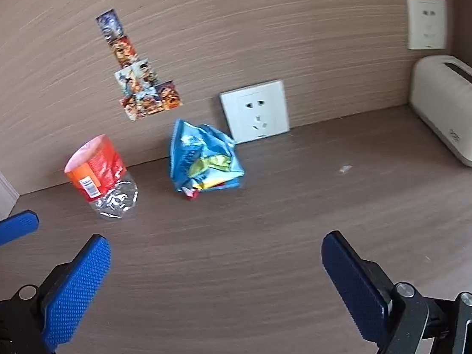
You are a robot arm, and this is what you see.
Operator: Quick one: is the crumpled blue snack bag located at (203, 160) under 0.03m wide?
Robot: no
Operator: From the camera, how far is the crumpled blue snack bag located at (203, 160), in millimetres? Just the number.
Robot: 303
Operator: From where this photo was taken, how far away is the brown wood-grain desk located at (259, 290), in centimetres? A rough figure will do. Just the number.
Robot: 22
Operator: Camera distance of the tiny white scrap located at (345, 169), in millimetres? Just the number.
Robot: 297
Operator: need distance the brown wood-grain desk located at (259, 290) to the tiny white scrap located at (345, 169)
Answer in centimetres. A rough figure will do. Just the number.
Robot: 18
